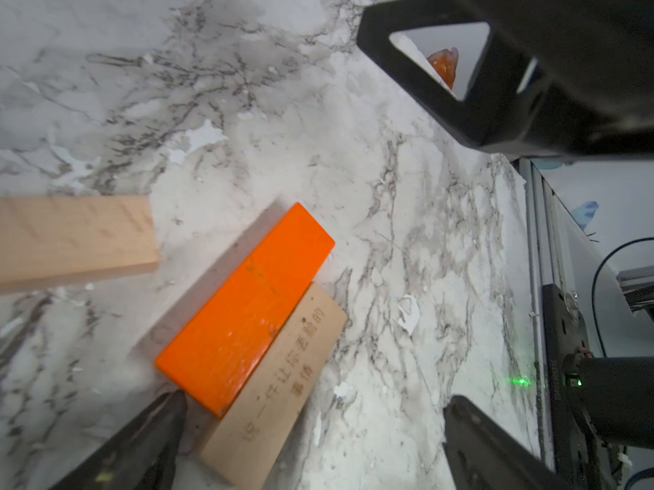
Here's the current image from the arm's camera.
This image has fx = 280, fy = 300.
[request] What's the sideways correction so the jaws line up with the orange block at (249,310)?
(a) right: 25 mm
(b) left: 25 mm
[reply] b
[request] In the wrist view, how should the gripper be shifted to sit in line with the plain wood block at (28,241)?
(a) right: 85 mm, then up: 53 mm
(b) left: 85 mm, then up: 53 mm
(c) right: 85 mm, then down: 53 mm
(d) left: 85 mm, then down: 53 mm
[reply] b
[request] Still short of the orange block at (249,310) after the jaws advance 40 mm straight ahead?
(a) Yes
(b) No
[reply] b
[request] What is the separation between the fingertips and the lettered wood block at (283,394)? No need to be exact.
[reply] 18 mm.
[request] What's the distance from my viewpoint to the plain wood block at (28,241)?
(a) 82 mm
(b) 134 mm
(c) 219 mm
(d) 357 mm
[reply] a
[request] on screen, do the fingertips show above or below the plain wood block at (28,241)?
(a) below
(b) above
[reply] a
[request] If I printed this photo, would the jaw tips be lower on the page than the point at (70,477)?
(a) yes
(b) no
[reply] b
